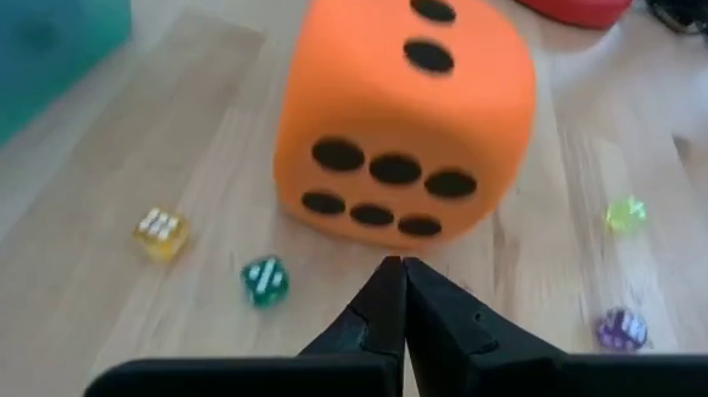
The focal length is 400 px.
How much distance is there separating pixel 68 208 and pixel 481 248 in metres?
0.171

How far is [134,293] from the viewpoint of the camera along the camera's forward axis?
0.139 meters

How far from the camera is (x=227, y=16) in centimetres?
23.1

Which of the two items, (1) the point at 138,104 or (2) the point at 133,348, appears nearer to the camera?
(2) the point at 133,348

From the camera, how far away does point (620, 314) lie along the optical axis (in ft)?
0.557

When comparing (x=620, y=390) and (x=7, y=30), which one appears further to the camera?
(x=7, y=30)

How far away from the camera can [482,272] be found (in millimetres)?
176

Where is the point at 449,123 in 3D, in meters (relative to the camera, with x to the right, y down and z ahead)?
(0.027, -0.021, 0.110)

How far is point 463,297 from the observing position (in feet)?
0.256

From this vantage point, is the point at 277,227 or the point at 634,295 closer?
the point at 277,227

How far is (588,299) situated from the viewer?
0.593ft

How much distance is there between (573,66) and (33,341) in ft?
1.129

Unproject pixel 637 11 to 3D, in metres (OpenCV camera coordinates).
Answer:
(0.273, -0.180, 0.373)

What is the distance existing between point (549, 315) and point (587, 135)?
0.136 metres

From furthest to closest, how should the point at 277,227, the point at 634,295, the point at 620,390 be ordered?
the point at 634,295 > the point at 277,227 > the point at 620,390

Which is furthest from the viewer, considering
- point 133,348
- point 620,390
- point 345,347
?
point 133,348

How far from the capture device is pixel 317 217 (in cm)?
15.7

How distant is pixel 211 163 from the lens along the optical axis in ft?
0.574

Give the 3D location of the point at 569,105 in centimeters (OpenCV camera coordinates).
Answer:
(14.6, -6.2, 26.3)

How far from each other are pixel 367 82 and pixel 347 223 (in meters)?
0.064

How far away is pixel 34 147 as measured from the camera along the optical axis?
6.33 inches

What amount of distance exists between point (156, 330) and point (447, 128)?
11.5cm

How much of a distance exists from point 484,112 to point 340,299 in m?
0.088
